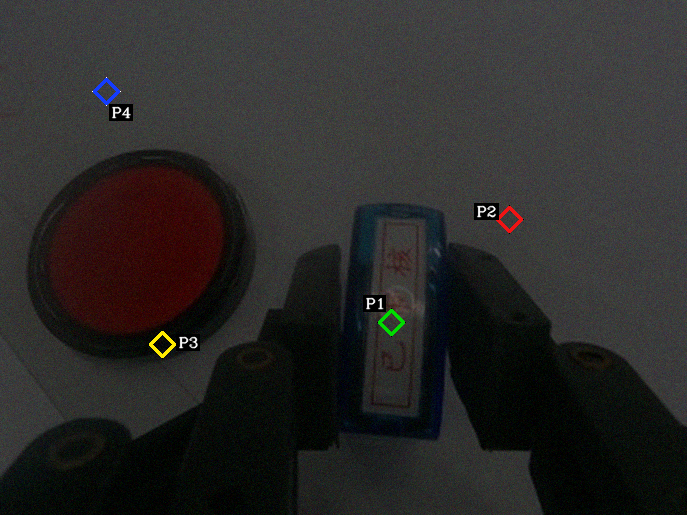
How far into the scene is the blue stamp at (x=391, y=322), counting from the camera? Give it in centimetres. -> 8.6 cm from the camera.
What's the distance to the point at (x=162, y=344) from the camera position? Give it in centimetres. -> Looks like 13.3 cm.
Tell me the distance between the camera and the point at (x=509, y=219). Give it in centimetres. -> Its depth is about 15.4 cm.
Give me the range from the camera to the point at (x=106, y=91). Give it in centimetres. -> Depth: 18.2 cm.
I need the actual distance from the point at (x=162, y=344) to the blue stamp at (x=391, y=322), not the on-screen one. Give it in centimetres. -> roughly 7.8 cm
